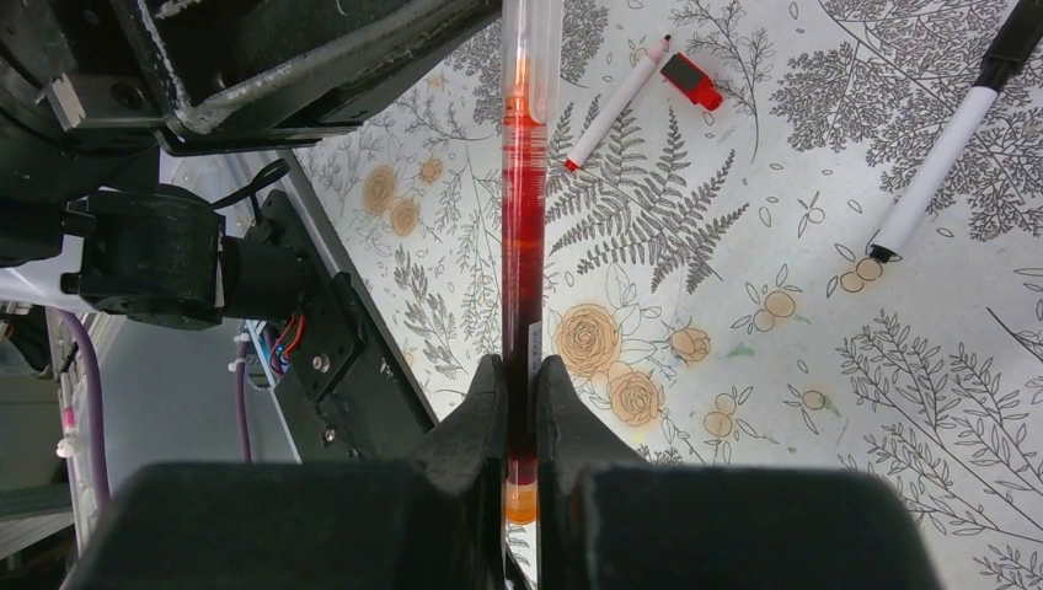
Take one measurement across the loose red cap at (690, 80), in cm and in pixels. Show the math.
Real size ~ 3.4 cm
Edges: (668, 62), (719, 105)
Apparent size = sqrt((719 - 668)**2 + (105 - 62)**2) = 67 px
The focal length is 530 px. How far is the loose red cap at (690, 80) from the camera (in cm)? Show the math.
Depth = focal length * real size / apparent size = 530 * 3.4 / 67 = 26.9 cm
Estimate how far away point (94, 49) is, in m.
0.116
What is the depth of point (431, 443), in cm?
8.6
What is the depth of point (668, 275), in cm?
26.6
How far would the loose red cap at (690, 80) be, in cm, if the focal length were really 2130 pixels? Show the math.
Depth = focal length * real size / apparent size = 2130 * 3.4 / 67 = 108.1 cm
